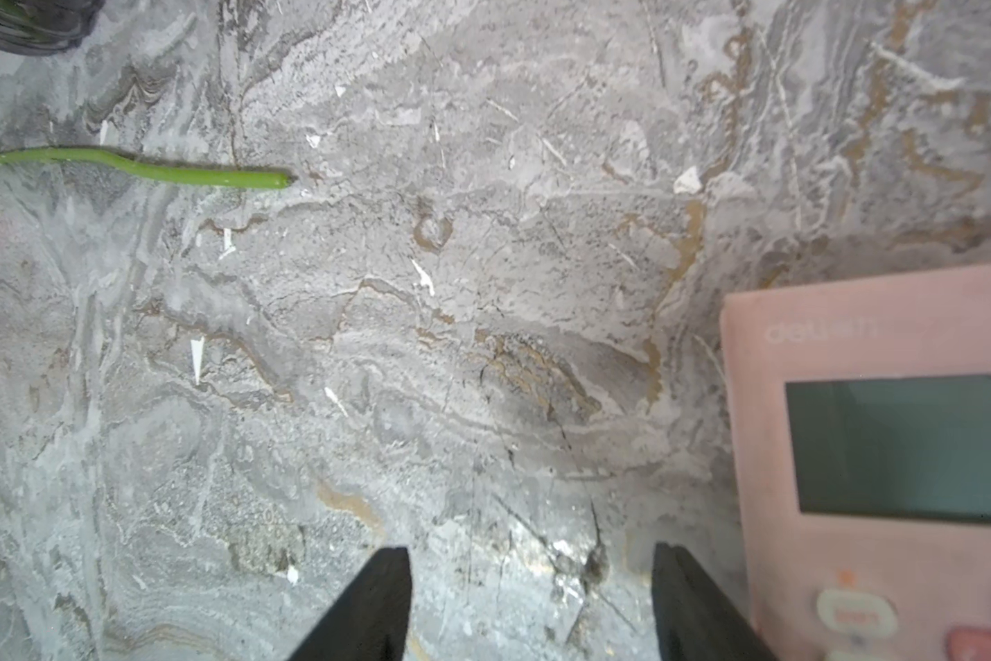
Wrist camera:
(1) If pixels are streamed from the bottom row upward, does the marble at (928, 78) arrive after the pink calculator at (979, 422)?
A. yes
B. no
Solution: A
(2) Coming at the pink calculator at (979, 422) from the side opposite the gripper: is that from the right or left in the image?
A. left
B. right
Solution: B
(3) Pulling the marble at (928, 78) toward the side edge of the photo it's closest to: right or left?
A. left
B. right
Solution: B
